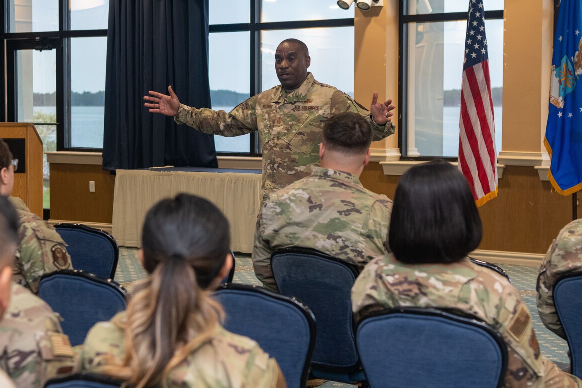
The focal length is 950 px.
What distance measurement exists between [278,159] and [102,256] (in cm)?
178

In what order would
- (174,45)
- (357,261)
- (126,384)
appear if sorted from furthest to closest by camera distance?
(174,45) → (357,261) → (126,384)

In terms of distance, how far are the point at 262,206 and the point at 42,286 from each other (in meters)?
1.11

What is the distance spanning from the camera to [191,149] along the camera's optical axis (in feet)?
32.0

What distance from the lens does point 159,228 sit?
1841 millimetres

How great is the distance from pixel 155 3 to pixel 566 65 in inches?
176

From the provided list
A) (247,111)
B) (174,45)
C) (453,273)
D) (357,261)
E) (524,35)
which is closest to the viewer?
(453,273)

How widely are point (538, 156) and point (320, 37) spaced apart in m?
2.54

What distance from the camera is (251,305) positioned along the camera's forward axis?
2697 mm

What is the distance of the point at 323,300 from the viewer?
3436mm

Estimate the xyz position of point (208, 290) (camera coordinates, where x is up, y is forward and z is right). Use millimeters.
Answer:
(-194, 1913, -165)

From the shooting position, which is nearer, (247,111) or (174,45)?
(247,111)

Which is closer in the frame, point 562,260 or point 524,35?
point 562,260

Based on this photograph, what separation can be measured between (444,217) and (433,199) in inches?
2.1

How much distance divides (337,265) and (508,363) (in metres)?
1.13

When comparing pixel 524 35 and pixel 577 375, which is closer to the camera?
pixel 577 375

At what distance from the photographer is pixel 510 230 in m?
8.39

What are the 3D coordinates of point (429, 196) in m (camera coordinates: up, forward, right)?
(0.00, 2.40, 0.34)

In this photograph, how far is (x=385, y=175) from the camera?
8956mm

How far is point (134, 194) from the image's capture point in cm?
963

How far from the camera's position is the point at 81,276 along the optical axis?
3.06m

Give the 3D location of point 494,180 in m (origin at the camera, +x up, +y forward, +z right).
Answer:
(0.10, 7.58, 1.59)

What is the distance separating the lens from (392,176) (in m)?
8.92
